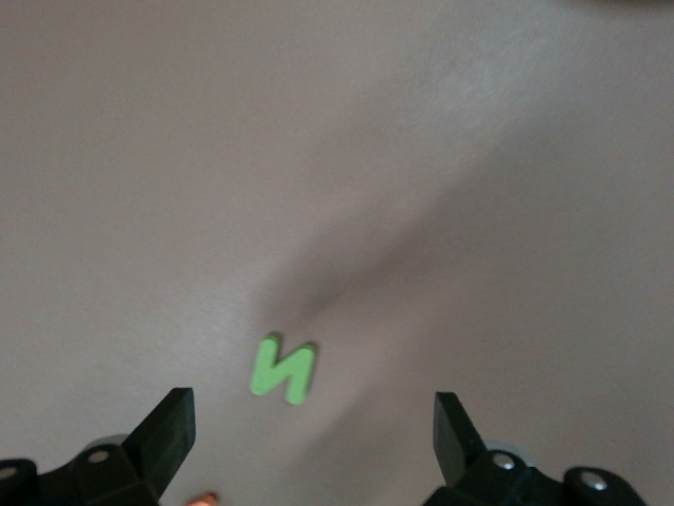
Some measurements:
Prompt: Would the spot at [190, 420] be more than 0.1m from the camera in this shot? Write 1 for yes and 0 for no.
Response: 1

Prompt: Would the spot at [554, 433] be more than 0.097m from the camera in this shot? Write 1 for yes and 0 for no.
Response: 1

Prompt: Would the spot at [97, 181] be more than 0.1m from the camera in this shot? Write 1 for yes and 0 for no.
Response: 1

Prompt: Would the spot at [551, 284] be more than 0.5m from the camera in this shot? Write 1 for yes and 0 for no.
Response: 0

Prompt: Would the spot at [277, 197] be more than 0.4m from the camera in this shot? Write 1 for yes and 0 for no.
Response: 0

Prompt: Would the spot at [347, 242] be more than 0.41m from the camera in this shot? Write 1 for yes and 0 for no.
Response: 0

Prompt: how far away is the spot at [633, 313] from the camera in this shot
Response: 0.223m.

Prompt: distance between the spot at [97, 181] and the spot at [554, 433]?
Response: 0.292m.

